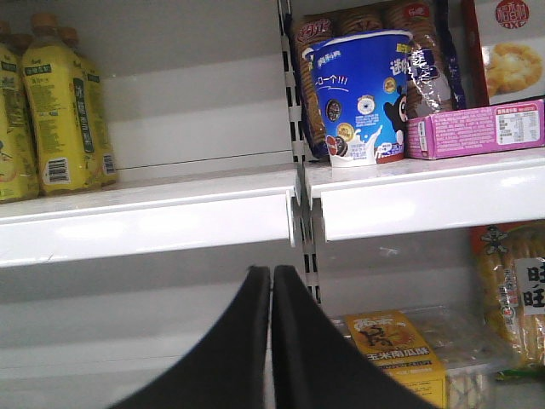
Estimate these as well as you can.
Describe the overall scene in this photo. White shelves hold a few packaged goods, including yellow containers on the upper left and a blue tub beside a pink box on the upper right. More packages sit lower on the right, while much of the shelving is bare. A dark, blurry shape rises from the bottom edge in front of the shelves.
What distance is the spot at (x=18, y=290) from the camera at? 66.9 centimeters.
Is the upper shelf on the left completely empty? No
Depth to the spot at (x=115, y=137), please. 62.9 centimeters.
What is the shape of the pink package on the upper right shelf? A rectangular box
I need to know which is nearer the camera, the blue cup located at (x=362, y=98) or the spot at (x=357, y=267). The blue cup located at (x=362, y=98).
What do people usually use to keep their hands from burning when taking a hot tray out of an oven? Oven mitts
